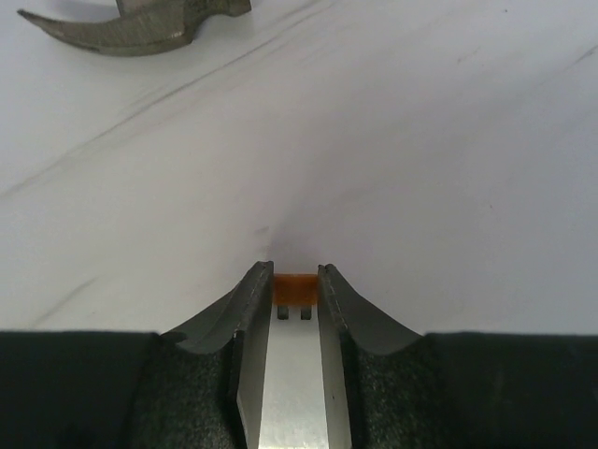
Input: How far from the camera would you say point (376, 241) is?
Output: Depth: 15.4 cm.
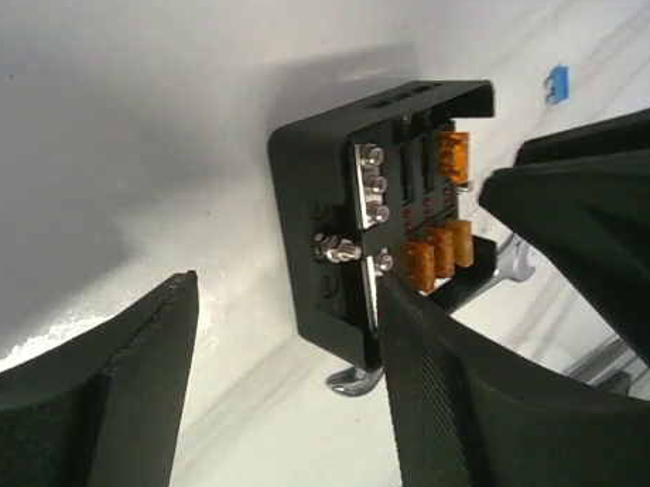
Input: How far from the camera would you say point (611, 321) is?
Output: Depth: 16.4 cm.
